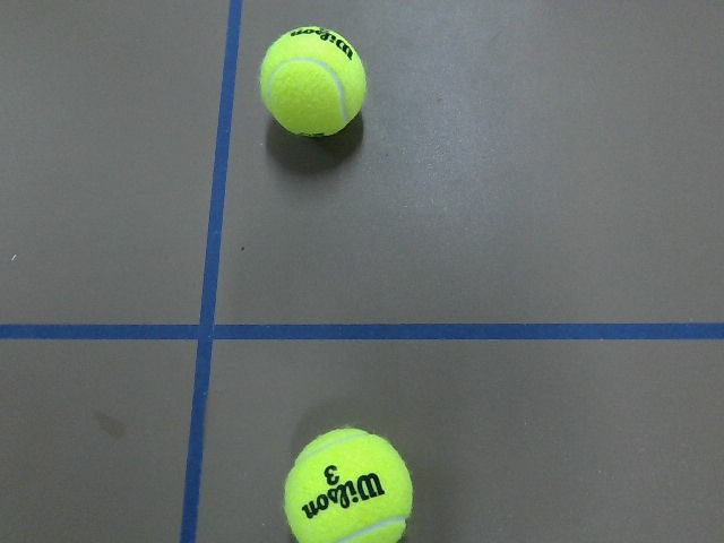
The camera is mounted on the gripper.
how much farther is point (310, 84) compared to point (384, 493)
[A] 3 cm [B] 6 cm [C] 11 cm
B
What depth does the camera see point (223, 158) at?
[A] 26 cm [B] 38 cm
B
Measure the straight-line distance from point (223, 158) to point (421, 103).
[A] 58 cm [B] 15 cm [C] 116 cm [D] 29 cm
B
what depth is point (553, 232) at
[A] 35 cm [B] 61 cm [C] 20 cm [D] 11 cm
A
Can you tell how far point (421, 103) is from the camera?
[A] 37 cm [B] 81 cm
A
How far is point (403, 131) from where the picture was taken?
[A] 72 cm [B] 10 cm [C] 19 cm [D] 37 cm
D
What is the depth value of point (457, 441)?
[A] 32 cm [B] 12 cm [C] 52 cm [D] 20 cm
A
